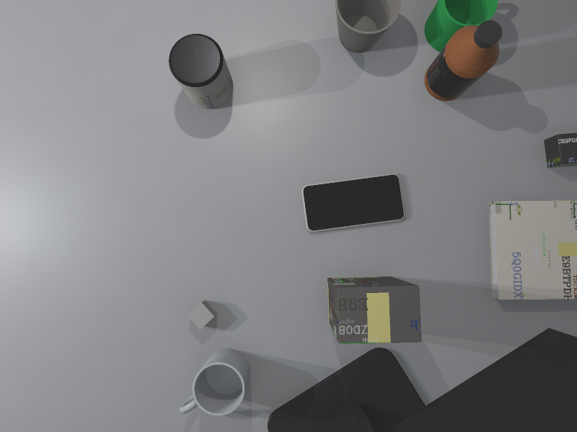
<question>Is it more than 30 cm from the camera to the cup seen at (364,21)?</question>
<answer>yes</answer>
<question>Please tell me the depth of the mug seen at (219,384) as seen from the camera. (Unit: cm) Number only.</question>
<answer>70</answer>
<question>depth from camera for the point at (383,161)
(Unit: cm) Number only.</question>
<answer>72</answer>
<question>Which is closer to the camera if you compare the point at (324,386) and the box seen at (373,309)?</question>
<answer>box seen at (373,309)</answer>
